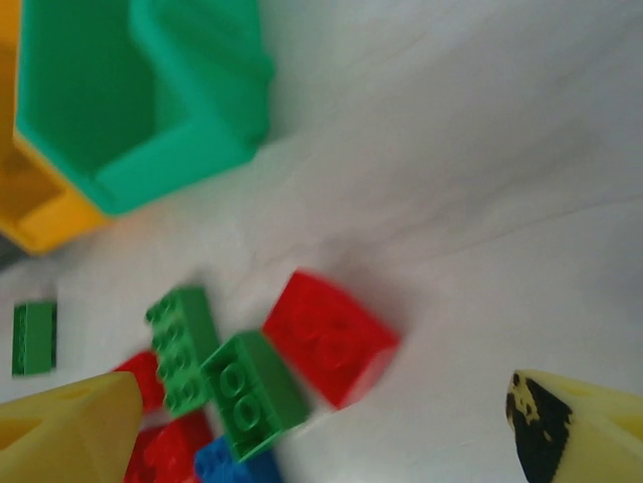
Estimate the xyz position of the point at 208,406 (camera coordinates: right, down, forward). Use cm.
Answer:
(-6.1, 9.2, 22.1)

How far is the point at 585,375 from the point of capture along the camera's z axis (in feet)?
0.40

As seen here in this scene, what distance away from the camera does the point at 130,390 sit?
0.292ft

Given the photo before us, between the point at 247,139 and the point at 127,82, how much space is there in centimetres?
12.6

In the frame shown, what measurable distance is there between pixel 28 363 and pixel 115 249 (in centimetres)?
13.2

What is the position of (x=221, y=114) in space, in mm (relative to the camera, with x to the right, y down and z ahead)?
(-41, -56, 171)

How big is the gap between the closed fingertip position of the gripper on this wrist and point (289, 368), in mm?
100

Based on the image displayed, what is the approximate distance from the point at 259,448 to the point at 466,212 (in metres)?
0.13

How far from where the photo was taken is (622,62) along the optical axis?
0.12 metres

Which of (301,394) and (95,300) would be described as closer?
(301,394)

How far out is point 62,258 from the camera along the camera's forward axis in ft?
1.17

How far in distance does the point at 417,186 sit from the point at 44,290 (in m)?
0.37

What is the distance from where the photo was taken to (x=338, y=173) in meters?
0.18

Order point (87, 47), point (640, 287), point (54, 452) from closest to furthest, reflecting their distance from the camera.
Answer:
1. point (54, 452)
2. point (640, 287)
3. point (87, 47)

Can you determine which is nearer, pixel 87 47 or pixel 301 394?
pixel 301 394

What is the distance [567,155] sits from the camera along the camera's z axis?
0.13 m

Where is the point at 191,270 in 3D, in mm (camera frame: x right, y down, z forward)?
(-77, 17, 241)

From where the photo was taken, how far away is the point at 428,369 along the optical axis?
0.15 m

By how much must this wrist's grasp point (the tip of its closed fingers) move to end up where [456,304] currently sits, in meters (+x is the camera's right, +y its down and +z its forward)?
(0.050, -0.012, 0.052)

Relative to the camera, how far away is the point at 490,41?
14.6 cm

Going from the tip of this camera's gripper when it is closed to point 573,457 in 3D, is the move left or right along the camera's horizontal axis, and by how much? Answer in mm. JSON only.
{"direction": "right", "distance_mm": 45}

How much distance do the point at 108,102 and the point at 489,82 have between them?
22.2cm

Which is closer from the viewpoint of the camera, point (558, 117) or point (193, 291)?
point (558, 117)

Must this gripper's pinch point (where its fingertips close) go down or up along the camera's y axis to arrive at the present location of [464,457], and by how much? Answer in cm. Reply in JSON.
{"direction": "down", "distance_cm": 4.1}

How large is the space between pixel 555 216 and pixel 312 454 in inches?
5.51

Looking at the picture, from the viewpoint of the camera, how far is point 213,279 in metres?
0.23

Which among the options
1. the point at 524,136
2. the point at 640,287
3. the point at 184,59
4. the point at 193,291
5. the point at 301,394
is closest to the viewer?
the point at 640,287
